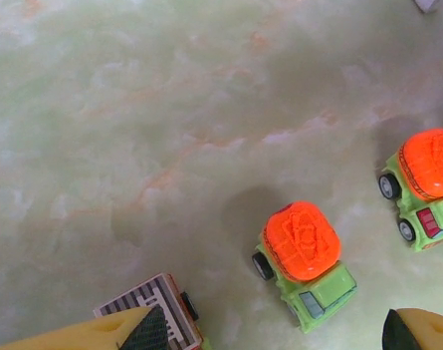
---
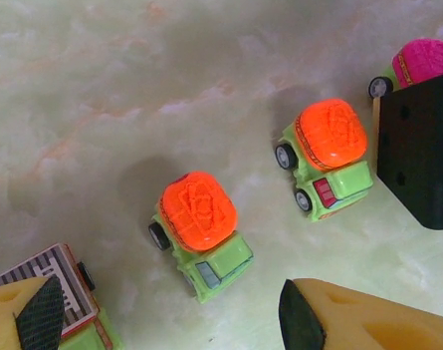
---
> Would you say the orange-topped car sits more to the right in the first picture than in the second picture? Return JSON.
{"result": "yes"}
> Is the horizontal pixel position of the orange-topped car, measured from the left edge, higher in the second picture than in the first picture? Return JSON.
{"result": "no"}
